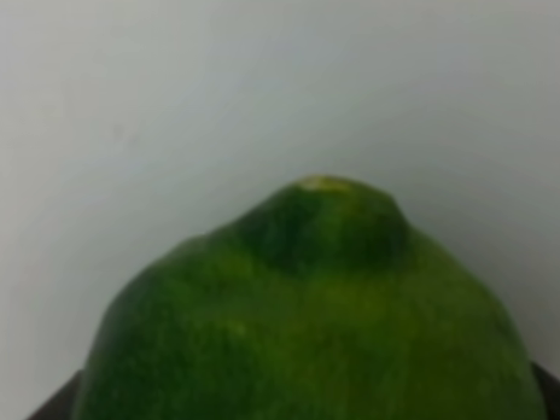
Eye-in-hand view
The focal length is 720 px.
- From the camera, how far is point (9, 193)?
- 13.1 centimeters.
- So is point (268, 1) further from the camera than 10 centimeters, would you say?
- Yes.
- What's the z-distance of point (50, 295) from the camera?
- 13.6 centimeters.
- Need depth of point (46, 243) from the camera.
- 13.4 centimeters.
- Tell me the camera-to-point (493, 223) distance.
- 13.6 centimeters.
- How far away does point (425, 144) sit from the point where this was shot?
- 13.1 centimeters.
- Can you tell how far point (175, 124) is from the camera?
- 12.8 centimeters.
